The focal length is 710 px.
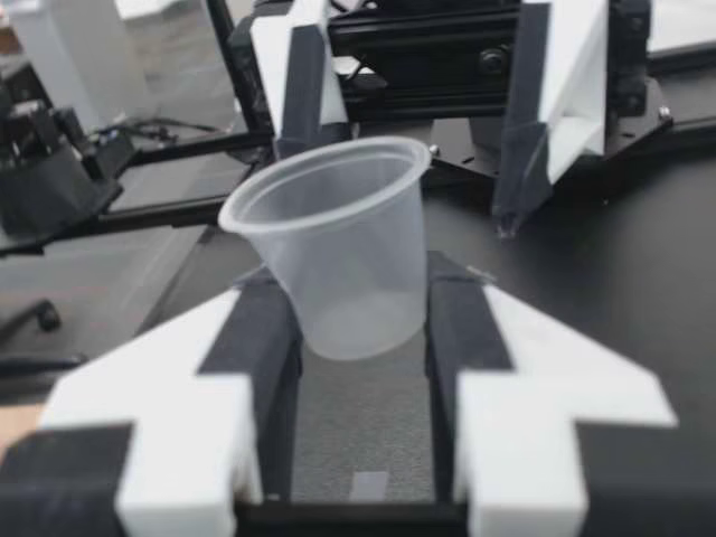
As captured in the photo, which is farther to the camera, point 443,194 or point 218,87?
point 218,87

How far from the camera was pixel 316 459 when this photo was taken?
39.4cm

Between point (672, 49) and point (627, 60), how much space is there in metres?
0.536

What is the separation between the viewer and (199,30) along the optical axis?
4768mm

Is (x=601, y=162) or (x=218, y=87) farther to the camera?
(x=218, y=87)

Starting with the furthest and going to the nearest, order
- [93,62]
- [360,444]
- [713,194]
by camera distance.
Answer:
[93,62] > [713,194] > [360,444]

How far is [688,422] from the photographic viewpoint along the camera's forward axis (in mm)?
355

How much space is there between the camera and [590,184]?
569mm

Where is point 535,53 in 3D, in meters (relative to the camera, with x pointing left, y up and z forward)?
(-0.051, 0.063, 0.199)

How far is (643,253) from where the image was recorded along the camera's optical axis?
0.479 meters

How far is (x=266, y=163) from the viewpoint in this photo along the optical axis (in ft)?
2.611

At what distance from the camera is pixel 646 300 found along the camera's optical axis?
0.439 m

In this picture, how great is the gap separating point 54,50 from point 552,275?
3222mm

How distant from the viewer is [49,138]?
68.8cm

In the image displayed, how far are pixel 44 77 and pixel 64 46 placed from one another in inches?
7.58

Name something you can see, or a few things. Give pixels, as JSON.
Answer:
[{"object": "cup", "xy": [342, 239]}]

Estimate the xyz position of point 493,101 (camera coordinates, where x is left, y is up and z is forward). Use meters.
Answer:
(-0.051, 0.065, 0.261)

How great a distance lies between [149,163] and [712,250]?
0.648 m
